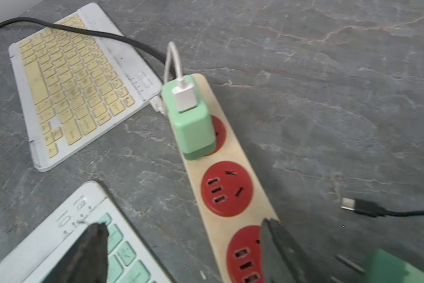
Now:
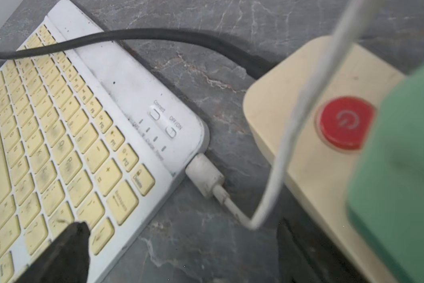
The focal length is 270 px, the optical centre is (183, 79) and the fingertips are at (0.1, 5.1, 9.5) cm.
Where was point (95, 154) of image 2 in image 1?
[105, 88]
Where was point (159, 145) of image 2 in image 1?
[140, 89]
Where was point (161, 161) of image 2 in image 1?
[139, 95]
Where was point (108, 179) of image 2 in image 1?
[111, 98]
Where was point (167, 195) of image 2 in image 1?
[139, 108]
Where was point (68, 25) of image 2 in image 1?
[96, 21]
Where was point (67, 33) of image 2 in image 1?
[95, 25]
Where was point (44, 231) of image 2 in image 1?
[71, 115]
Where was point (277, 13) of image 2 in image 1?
[208, 50]
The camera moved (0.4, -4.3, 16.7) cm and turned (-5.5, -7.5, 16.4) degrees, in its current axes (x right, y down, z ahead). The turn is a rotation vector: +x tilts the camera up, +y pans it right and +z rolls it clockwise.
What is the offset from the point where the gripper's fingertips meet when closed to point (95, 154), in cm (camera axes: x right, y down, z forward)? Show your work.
In image 1: (105, 88)
Lens distortion: small
With the camera's turn undone = (105, 88) rotated by (5.5, 7.5, -16.4) degrees = (144, 79)
Disparity in y = 79 - 154 = -75 px
Pixels from centre = 79 - 79 = 0 px
Depth = (focal length * move down - pixels from centre * move ahead) / disparity = (270 * (-4.3) - 0 * 16.7) / (-75) = (-1161 - 0) / (-75) = -1161 / (-75) = 15.5 cm
Right of the camera ~ -5.0 cm
Down from the camera ~ 4.0 cm
From the fingertips = (right, down, depth) - fingertips = (-5.0, 4.0, 15.5) - (0.1, 5.1, 9.5) = (-5.1, -1.1, 6.0) cm
Is that point where the fingertips would close? no
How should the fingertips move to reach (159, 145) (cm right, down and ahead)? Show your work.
In image 1: (140, 89)
Lens distortion: small
With the camera's turn undone = (140, 89) rotated by (5.5, 7.5, -16.4) degrees = (176, 70)
Disparity in y = 70 - 145 = -75 px
Pixels from centre = 70 - 79 = -9 px
Depth = (focal length * move down - pixels from centre * move ahead) / disparity = (270 * (-4.3) - (-9) * 16.7) / (-75) = (-1161 - (-150.3)) / (-75) = -1010.7 / (-75) = 13.5 cm
Right of the camera ~ -1.2 cm
Down from the camera ~ 3.0 cm
From the fingertips = (right, down, depth) - fingertips = (-1.2, 3.0, 13.5) - (0.1, 5.1, 9.5) = (-1.3, -2.1, 4.0) cm
Is that point where the fingertips would close? no
